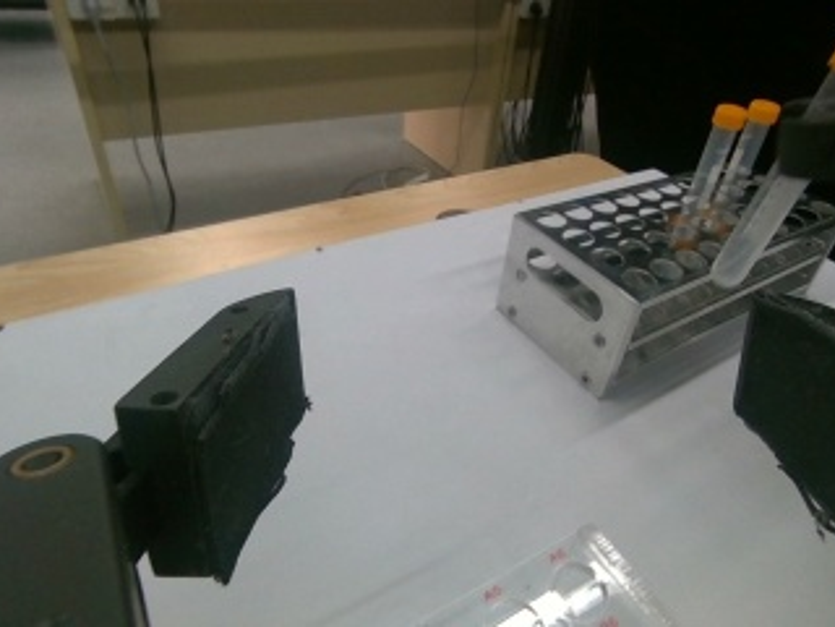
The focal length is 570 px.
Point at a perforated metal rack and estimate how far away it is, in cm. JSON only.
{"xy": [609, 293], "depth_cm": 30.4}
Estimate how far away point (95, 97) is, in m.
1.27
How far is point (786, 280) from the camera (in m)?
0.41
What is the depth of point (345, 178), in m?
2.10
